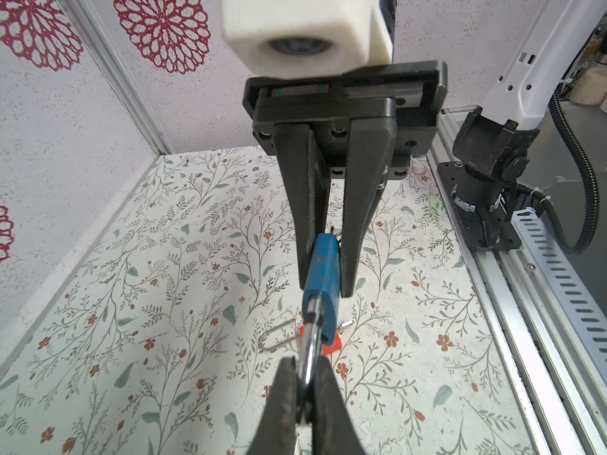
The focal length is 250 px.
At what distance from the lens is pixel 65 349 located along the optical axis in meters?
0.403

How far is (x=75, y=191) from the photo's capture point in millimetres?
561

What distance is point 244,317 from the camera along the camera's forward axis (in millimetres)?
386

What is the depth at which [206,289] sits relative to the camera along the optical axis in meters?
0.429

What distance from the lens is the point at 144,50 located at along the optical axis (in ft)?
2.022

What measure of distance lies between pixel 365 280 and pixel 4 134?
2.186 feet

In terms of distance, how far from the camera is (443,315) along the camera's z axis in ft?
1.117

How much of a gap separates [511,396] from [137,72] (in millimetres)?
928

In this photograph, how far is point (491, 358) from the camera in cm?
30.2

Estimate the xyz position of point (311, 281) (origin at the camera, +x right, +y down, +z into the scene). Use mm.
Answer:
(3, 21, 106)

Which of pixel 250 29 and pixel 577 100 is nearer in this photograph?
pixel 250 29

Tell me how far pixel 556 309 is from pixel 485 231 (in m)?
0.122

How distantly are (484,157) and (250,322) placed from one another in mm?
399

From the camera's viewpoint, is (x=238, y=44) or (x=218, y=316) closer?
(x=238, y=44)

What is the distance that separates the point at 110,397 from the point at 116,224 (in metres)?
0.362

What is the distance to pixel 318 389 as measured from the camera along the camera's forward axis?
7.4cm

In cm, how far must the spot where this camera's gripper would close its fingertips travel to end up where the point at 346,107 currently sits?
11.0

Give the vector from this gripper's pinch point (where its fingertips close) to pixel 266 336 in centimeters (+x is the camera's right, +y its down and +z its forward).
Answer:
(-5.2, 9.4, 26.7)

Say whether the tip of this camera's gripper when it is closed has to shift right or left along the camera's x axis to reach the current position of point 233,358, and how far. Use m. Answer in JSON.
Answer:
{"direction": "left", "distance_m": 0.095}

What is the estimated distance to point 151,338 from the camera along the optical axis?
39.0cm

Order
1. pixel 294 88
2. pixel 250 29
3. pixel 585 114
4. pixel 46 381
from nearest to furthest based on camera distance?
pixel 250 29 < pixel 294 88 < pixel 46 381 < pixel 585 114

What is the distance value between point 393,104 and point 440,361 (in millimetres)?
305

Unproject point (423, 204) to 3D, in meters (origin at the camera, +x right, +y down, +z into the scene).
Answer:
(0.219, -0.039, 0.465)

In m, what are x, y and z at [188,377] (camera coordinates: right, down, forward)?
(-0.155, 0.188, 0.345)

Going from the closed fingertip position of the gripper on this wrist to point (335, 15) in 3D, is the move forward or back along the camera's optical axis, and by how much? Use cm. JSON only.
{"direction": "back", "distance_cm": 3.7}

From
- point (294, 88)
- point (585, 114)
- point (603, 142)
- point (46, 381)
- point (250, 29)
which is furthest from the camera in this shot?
point (585, 114)

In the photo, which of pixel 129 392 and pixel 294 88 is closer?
pixel 294 88
